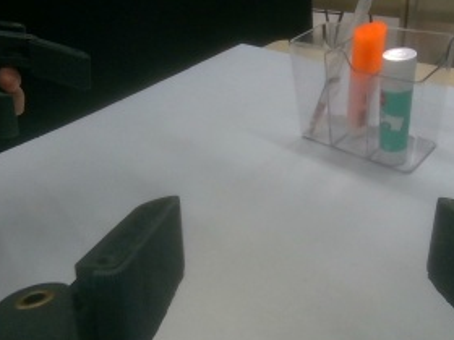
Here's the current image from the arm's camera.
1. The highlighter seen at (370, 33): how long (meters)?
Around 0.094 m.
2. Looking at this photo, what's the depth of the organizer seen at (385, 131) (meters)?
Around 0.300 m.
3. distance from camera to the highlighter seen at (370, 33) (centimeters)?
Around 26.8 cm.
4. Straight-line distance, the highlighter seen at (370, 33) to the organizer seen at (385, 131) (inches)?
Around 3.2 in.
